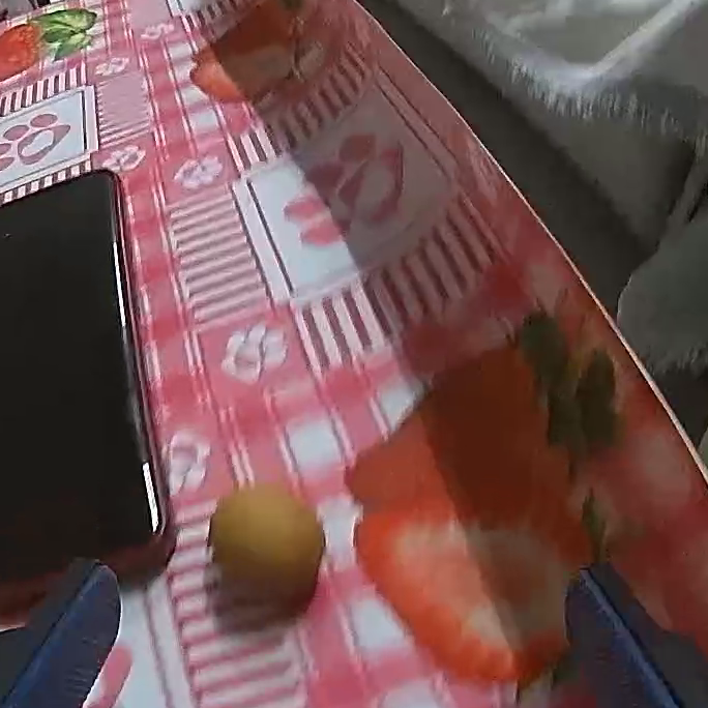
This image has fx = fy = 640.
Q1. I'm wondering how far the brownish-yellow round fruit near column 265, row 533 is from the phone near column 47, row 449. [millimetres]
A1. 73 millimetres

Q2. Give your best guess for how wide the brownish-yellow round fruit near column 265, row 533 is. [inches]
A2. 1.0 inches

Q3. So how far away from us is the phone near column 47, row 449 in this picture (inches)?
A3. 6.5 inches

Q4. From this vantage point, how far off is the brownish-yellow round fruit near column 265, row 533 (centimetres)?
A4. 13.7 centimetres

